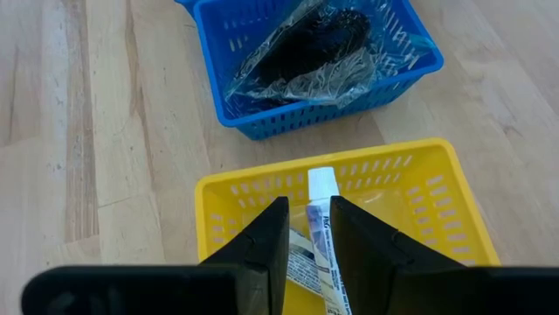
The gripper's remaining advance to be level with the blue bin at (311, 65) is 10.0 cm.
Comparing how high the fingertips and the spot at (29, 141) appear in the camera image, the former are lower.
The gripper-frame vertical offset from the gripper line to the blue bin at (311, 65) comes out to 4.8 cm up.
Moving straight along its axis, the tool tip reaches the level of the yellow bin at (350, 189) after 8.6 cm.
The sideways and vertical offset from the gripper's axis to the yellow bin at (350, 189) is 3.9 cm to the right and 3.6 cm down.
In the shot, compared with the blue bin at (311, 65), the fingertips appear lower.
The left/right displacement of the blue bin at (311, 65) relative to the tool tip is 0.9 cm to the right.
